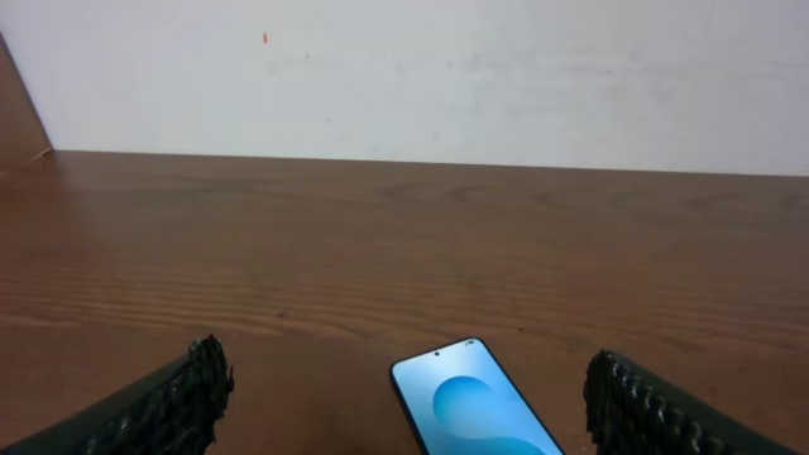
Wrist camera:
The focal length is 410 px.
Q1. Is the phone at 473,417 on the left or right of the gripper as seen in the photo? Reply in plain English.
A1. For alignment with the phone at 473,417, the direction of travel is right.

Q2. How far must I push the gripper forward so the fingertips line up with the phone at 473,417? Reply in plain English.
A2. Along where the gripper points, the separation between its tips and the phone at 473,417 is 10.7 cm.

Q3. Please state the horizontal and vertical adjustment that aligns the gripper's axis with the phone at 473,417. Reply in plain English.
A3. To center the phone at 473,417 on the tool axis, the gripper moves 4.1 cm right and 14.7 cm down.

